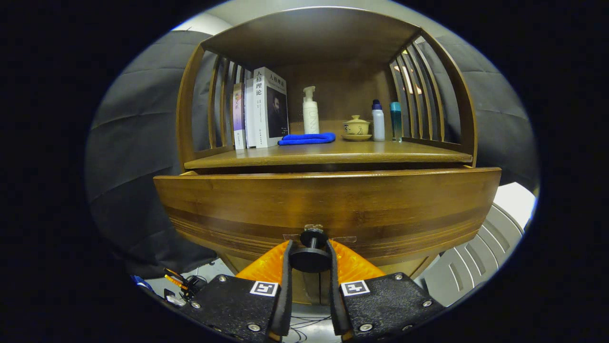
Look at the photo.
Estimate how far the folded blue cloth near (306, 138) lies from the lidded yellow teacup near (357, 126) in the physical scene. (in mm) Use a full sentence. From the lidded yellow teacup near (357, 126) to the folded blue cloth near (306, 138) it is 147 mm.
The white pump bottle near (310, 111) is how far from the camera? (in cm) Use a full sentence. The estimated depth of the white pump bottle near (310, 111) from the camera is 42.4 cm.
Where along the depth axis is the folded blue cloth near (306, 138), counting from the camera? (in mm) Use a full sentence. The folded blue cloth near (306, 138) lies at roughly 406 mm from the camera.
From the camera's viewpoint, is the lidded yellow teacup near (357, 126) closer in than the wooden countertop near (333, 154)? nope
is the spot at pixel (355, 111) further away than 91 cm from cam nope
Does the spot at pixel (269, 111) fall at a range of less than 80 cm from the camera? yep
